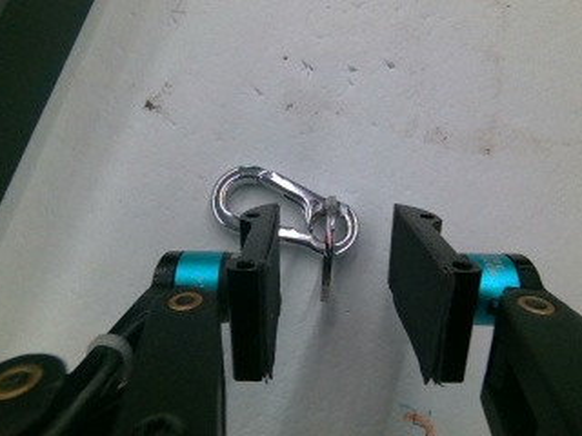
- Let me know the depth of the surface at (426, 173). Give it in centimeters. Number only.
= 13.3
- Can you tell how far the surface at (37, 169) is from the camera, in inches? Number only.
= 5.5
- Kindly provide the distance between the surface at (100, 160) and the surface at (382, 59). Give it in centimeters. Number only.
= 10.8
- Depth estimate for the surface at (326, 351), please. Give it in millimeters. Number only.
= 120
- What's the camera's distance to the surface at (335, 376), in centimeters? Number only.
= 11.8
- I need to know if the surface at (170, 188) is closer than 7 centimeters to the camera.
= nope
